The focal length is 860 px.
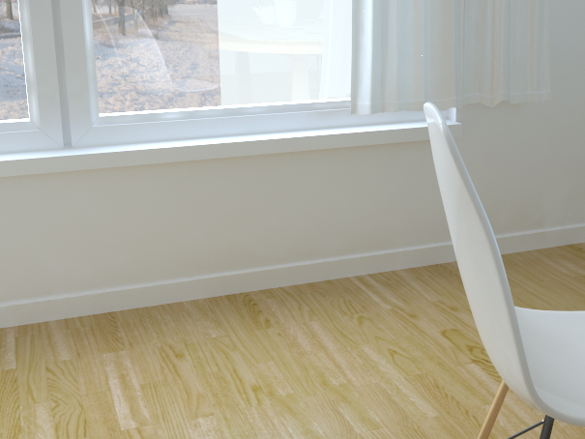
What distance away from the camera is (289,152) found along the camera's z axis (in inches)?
116

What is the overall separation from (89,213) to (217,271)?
0.48 meters

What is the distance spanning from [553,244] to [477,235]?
2.33 m

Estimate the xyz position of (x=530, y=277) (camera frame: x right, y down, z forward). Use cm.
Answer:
(87, 21, 309)

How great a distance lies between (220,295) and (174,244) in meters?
0.25

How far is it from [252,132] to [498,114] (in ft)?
3.09

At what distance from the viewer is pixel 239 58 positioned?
2887mm

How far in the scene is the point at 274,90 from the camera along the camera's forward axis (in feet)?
9.70

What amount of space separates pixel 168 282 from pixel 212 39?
83 cm

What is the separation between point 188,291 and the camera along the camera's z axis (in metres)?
2.95

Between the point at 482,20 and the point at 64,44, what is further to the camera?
the point at 482,20

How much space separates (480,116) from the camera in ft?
10.3

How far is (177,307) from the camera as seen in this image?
9.51 ft

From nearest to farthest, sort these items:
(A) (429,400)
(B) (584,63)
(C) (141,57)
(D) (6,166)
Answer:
(A) (429,400)
(D) (6,166)
(C) (141,57)
(B) (584,63)

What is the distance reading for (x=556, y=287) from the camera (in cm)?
298

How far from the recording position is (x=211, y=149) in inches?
110

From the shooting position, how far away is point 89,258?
2.82 meters

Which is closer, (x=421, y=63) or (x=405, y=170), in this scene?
(x=421, y=63)

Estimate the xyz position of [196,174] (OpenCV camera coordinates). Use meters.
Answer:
(-0.32, -0.15, 2.85)

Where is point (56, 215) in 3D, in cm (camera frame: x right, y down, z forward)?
(-74, -2, 275)

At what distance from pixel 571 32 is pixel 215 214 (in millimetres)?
1515

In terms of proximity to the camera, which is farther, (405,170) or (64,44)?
(405,170)

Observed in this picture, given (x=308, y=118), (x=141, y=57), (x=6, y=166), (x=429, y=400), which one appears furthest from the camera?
(x=308, y=118)
